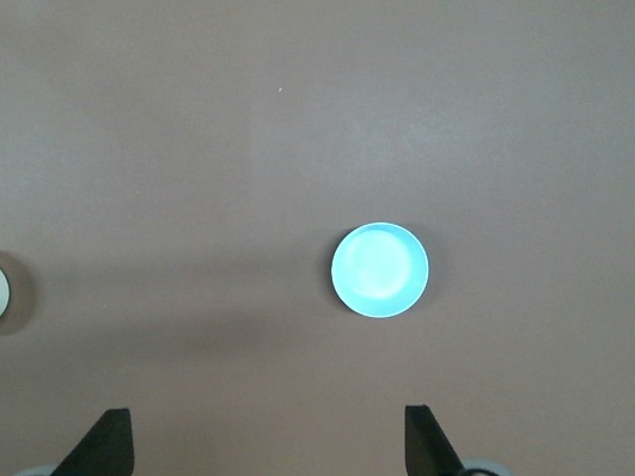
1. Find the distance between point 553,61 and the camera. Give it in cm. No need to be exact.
Approximately 59 centimetres.
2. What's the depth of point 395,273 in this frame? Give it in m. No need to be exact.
Approximately 0.61 metres.
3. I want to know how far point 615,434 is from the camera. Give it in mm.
Approximately 642 millimetres.
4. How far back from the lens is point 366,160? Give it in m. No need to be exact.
Approximately 0.60 metres.
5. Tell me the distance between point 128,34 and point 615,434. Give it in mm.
Approximately 844 millimetres.
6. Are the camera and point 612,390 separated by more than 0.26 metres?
Yes.
